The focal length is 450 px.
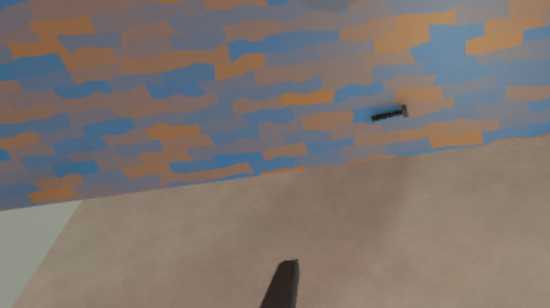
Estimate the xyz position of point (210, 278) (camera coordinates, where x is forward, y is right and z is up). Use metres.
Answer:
(0.808, -0.104, -0.213)

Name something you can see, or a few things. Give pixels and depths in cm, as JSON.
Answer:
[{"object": "bolt", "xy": [391, 113], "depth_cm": 51.9}]

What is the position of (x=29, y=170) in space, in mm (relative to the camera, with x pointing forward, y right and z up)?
(657, -313, -20)

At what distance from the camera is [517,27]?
441mm

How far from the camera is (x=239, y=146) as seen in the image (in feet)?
1.939

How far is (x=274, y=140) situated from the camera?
0.578m

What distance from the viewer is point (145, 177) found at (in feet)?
2.108

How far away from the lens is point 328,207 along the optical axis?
86.0 cm

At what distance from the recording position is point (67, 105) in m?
0.582

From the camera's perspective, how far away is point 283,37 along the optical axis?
48.7 cm

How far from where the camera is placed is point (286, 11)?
46.9 cm
